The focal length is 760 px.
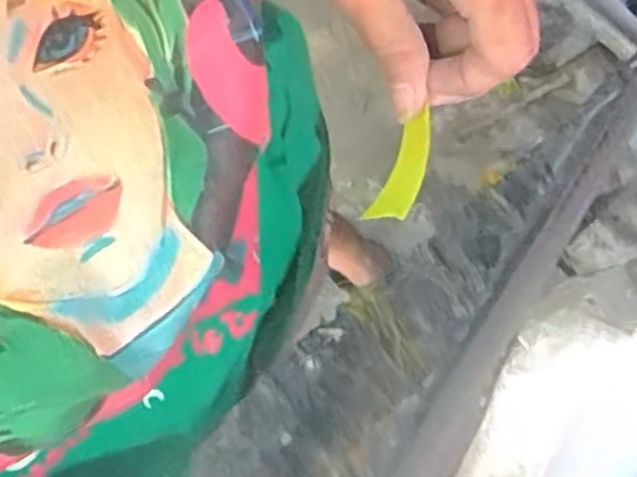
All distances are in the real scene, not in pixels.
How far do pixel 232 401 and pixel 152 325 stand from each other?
129mm

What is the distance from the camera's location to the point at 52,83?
25.9 centimetres

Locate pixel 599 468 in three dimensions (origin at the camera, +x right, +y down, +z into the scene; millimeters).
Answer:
(144, 117, 380)

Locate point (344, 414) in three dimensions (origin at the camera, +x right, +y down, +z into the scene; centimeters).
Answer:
(1.5, 9.4, 41.1)

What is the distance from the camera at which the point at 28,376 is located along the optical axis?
0.906 feet

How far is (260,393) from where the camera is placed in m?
0.41

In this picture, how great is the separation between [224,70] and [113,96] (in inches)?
1.67

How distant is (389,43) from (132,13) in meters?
0.10

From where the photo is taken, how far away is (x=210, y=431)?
407mm

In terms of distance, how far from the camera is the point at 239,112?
29.4cm

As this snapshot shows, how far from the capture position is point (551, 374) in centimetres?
34.7

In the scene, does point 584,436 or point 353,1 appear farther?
point 584,436

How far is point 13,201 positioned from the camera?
26.5cm

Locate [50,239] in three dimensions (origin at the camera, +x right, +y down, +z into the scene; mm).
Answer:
(-95, 0, 279)

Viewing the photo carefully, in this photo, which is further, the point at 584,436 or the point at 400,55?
the point at 584,436

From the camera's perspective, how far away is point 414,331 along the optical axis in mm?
422

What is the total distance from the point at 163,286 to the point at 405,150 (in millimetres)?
125

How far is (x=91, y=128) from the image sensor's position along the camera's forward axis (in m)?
0.28

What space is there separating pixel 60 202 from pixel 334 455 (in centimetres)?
20.7

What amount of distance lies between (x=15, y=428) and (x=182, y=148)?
0.11 metres
